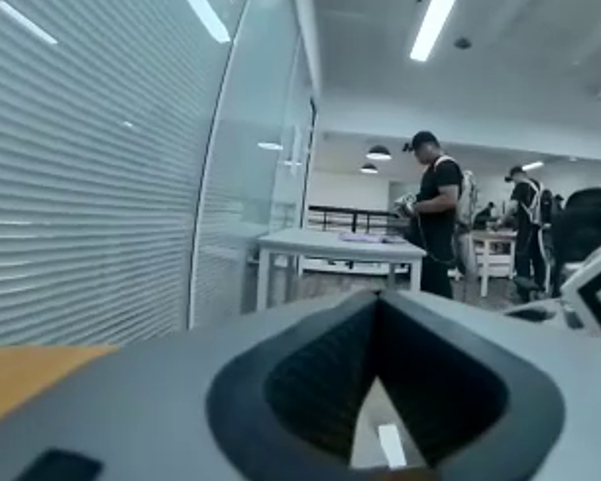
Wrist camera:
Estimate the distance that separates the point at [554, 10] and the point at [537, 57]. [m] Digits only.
1.06
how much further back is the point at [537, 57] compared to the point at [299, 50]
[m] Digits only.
0.83
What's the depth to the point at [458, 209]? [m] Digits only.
1.83
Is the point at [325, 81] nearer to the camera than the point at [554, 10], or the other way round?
point at [554, 10]
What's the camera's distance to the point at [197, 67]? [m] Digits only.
0.82
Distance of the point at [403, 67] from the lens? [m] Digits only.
3.57
